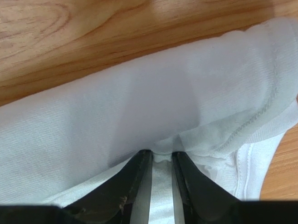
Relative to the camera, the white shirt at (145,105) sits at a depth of 5 inches.
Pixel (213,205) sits 3 inches from the camera.
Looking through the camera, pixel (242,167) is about 7 inches away.
